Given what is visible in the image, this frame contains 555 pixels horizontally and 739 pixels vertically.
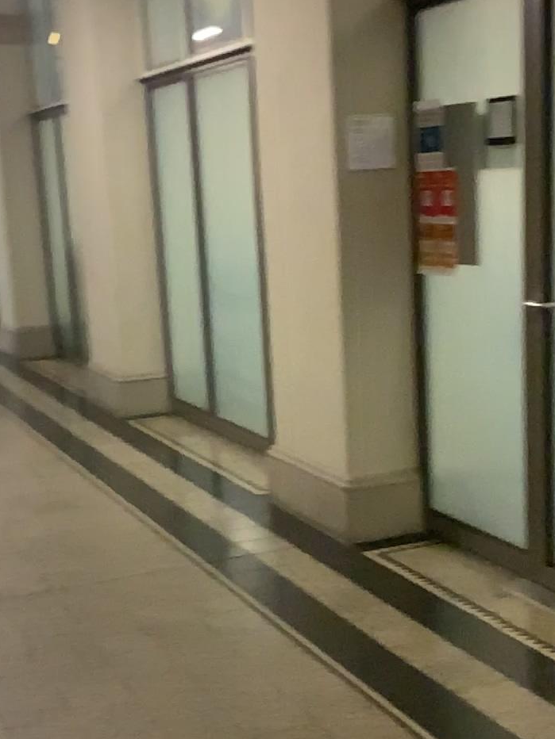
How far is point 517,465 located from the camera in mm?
4502

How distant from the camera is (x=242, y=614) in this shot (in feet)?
14.5

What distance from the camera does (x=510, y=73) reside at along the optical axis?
14.1 feet

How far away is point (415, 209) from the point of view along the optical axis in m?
4.95

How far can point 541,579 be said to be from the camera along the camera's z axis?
4460 millimetres

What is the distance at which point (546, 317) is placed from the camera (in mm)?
4258

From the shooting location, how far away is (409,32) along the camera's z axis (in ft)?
16.3

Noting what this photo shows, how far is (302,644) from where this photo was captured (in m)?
4.13

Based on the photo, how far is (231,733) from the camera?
137 inches
